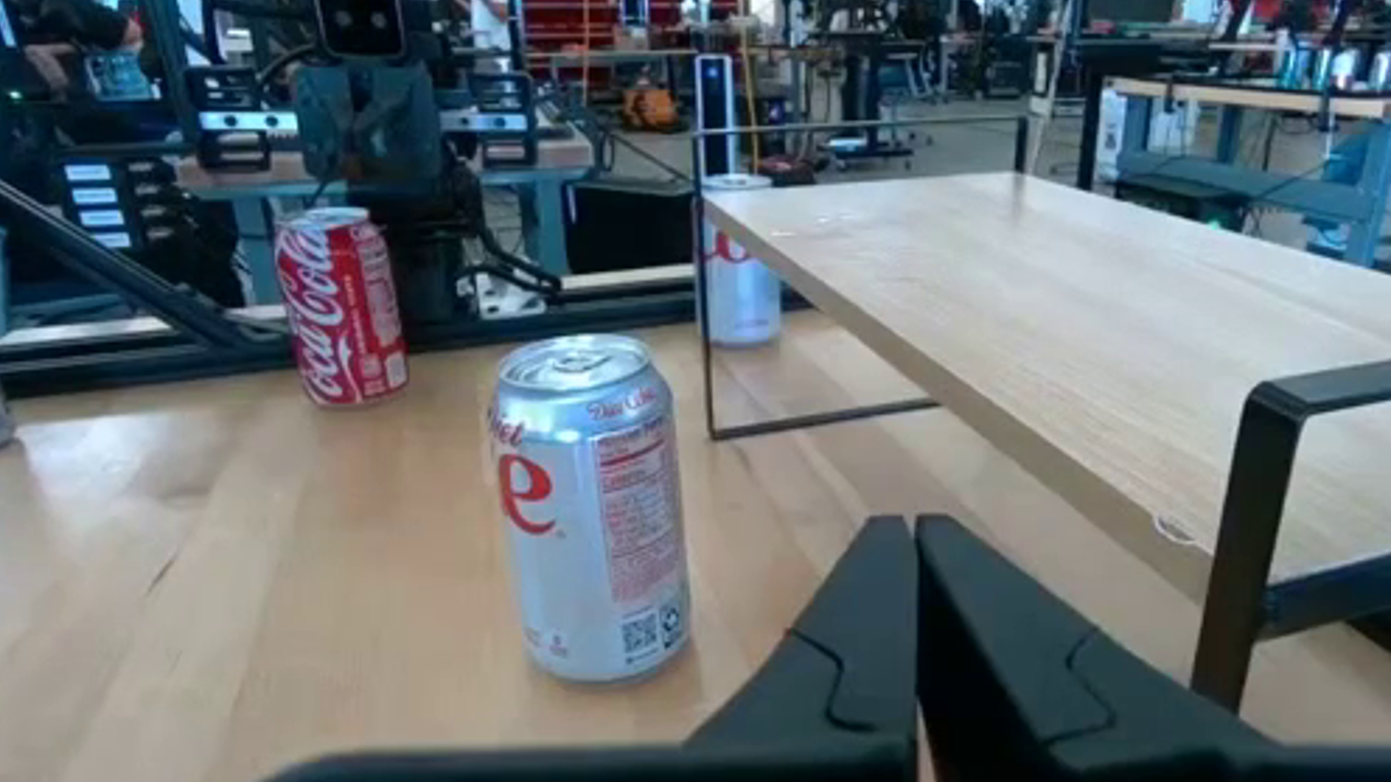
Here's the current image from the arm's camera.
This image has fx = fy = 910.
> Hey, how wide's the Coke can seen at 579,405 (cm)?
6.2
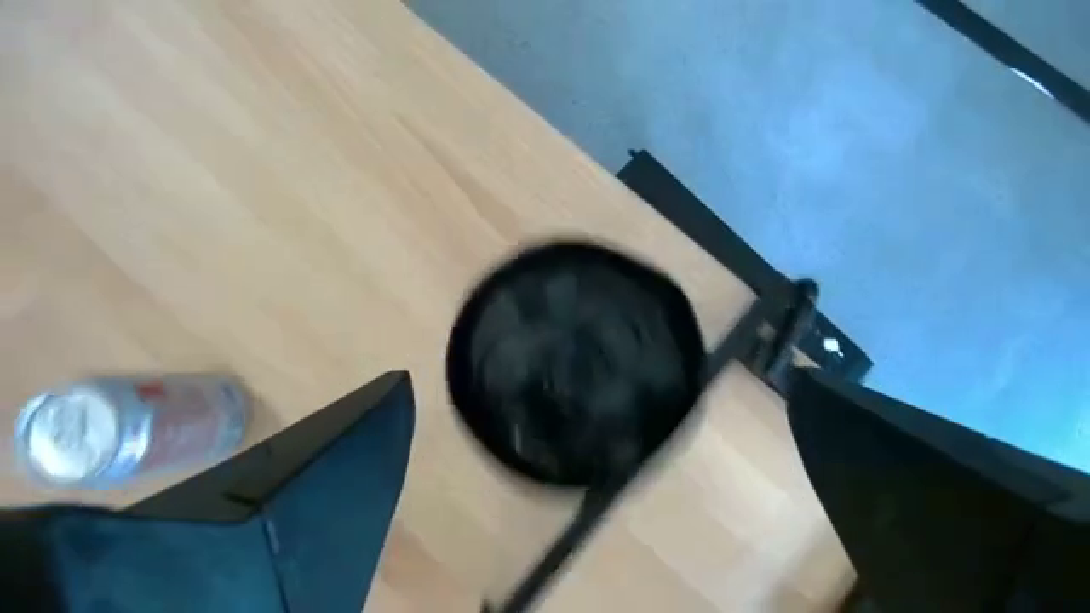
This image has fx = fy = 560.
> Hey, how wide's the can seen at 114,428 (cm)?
5.5
